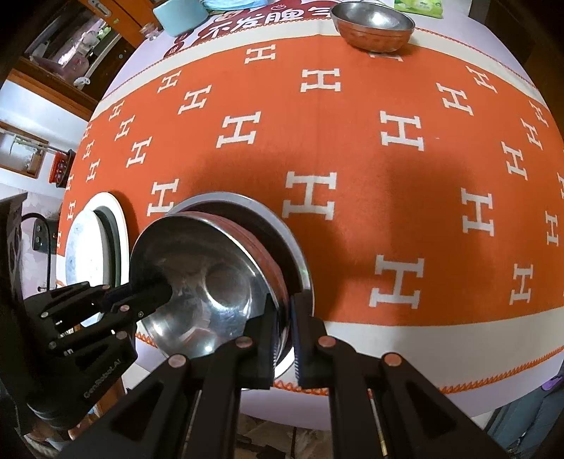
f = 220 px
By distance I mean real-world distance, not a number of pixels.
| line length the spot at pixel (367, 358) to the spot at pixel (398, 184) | 15.3 cm. |
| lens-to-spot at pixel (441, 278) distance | 15.0 cm. |
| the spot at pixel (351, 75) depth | 18.6 cm. |
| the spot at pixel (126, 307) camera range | 11.0 cm. |
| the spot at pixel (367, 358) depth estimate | 7.2 cm. |
